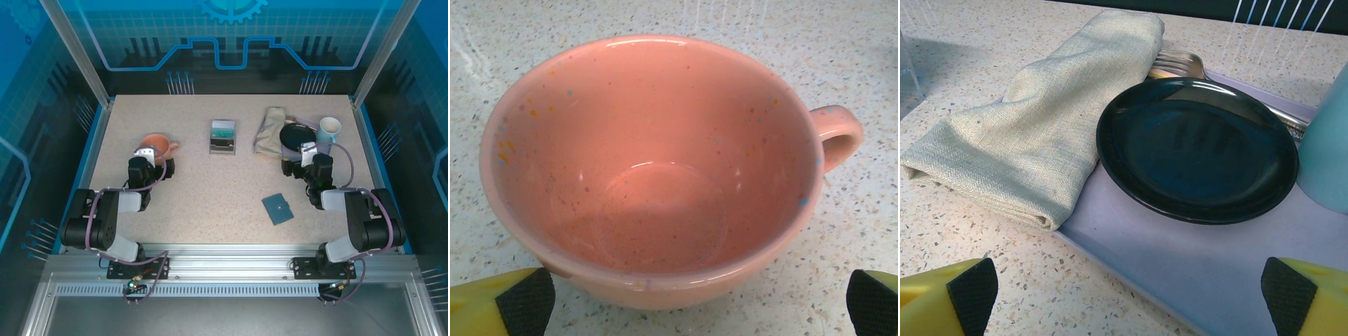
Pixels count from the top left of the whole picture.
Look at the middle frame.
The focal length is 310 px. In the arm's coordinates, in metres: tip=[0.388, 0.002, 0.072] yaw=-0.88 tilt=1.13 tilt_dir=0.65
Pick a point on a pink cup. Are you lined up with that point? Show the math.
Pink cup: pixel (656, 166)
Spot straight below the gripper: (699, 285)
Offset right in the image ≈ -0.021 m
Offset up in the image ≈ 0.078 m
Image right, in the arm's axes = (cos(yaw), sin(yaw)) = (cos(-0.88), sin(-0.88)) = (0.637, -0.771)
Image up, in the arm's axes = (-sin(yaw), cos(yaw)) = (0.771, 0.637)
Move = offset right × image right + offset up × image up = -0.021 × (0.637, -0.771) + 0.078 × (0.771, 0.637) = (0.047, 0.066) m
Target = tip + move = (0.388, 0.002) + (0.047, 0.066) = (0.435, 0.068) m
Distance to move = √(0.047² + 0.066²) = 0.081 m
Lined up (within 0.02 m)? 0.081 ≥ 0.02, so no
